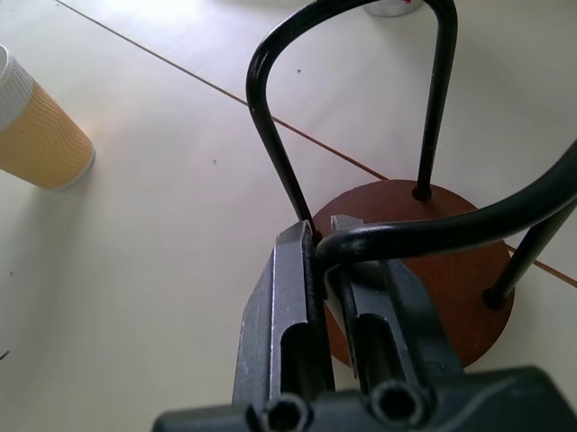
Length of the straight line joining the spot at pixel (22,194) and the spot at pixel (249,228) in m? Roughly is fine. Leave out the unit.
0.17

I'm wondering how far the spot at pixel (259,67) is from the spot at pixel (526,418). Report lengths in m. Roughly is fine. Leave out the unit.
0.08

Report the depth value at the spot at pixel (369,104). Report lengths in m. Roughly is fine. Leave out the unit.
0.23

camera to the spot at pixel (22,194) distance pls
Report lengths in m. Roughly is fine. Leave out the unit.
0.25

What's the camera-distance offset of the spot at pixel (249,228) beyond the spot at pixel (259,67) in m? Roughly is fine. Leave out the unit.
0.11

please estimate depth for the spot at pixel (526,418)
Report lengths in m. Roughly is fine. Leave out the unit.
0.05

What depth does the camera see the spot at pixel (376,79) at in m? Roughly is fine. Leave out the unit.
0.23

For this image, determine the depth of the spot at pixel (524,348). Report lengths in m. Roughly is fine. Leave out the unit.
0.15

